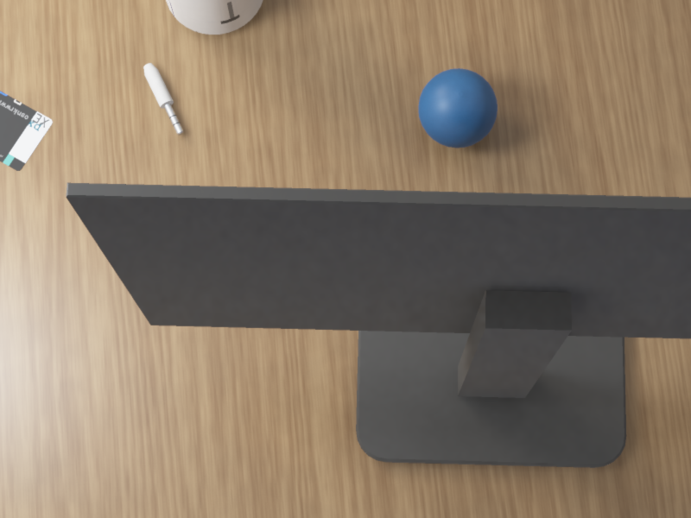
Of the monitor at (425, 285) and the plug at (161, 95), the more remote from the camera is the plug.
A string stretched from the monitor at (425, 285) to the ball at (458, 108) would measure 0.30 m.
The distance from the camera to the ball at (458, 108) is 1.20 m.
